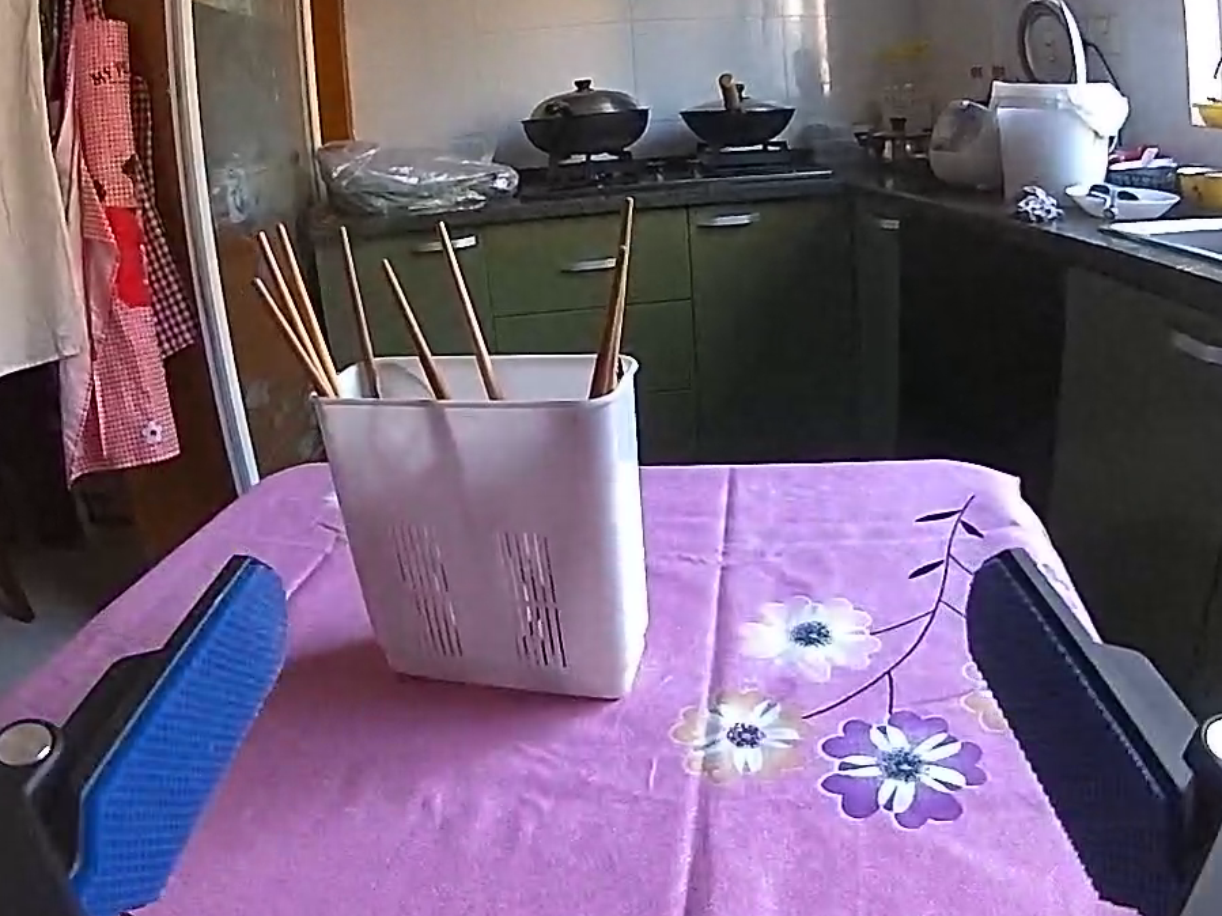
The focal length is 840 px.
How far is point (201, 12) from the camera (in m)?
1.31
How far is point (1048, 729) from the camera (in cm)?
8.2
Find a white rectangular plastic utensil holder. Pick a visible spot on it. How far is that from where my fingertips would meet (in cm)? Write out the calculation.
Where the fingertips would meet: at (625, 566), depth ≈ 12.9 cm
White rectangular plastic utensil holder: at (492, 521), depth ≈ 35.7 cm
Ahead = object depth − fingertip depth = 35.7 − 12.9 = 22.8 cm
Right of the fingertips ≈ -5.6 cm
Down from the fingertips ≈ 4.4 cm
Distance = √(ahead² + right² + down²) = √(22.8² + (-5.6)² + 4.4²) = 23.9 cm
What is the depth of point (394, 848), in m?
0.29
